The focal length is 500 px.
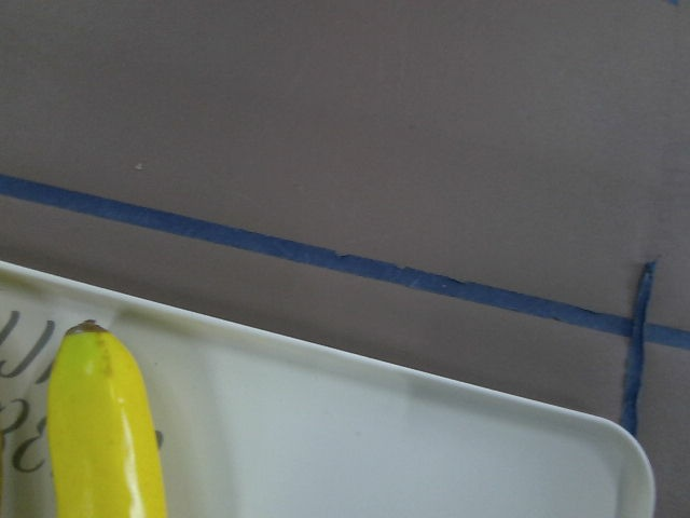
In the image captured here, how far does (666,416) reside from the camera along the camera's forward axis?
0.26 metres

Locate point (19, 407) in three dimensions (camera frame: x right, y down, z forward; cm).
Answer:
(-14.6, 6.5, 22.4)

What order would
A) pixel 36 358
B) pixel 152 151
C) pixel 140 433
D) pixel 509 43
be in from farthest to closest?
pixel 509 43 > pixel 152 151 > pixel 36 358 > pixel 140 433

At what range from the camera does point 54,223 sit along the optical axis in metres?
0.24

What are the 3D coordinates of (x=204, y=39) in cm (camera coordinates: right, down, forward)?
(-7.6, -11.9, 26.9)

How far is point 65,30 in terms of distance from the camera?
261 millimetres

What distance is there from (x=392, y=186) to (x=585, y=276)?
115 millimetres

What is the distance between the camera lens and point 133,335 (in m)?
0.23

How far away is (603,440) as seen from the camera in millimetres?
248

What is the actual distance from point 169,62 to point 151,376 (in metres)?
0.16

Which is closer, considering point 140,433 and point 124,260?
point 140,433

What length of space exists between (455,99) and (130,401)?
8.80 inches

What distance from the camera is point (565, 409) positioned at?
248 mm

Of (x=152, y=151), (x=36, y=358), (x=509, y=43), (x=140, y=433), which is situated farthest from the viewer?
(x=509, y=43)

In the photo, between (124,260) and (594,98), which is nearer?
(124,260)

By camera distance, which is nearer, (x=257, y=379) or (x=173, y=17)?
(x=257, y=379)

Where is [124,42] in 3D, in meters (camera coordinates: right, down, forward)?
(-0.116, -0.115, 0.264)

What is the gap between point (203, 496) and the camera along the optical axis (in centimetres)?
22.6

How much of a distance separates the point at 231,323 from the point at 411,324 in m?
0.09

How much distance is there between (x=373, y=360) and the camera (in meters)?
0.24

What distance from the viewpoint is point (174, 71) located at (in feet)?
0.87

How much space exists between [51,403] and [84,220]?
0.288ft
